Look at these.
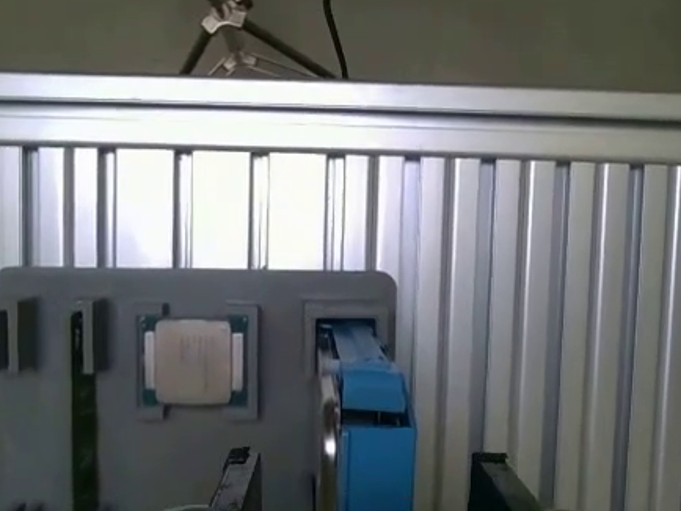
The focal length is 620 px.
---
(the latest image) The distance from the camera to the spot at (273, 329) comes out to 31.4 cm.
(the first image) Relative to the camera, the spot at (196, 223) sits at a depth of 32.0 cm.
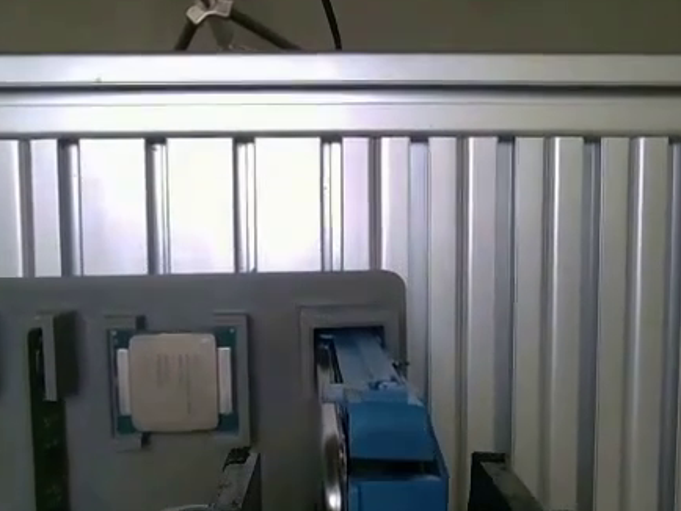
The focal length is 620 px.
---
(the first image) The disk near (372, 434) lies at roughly 16.9 cm from the camera.
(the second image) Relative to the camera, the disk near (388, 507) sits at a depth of 12.7 cm.
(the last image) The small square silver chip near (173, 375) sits 25.6 cm from the camera.
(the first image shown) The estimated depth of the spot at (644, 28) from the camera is 113.7 cm.
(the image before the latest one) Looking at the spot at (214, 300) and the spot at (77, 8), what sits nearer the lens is the spot at (214, 300).
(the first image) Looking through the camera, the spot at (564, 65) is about 112.2 cm away.
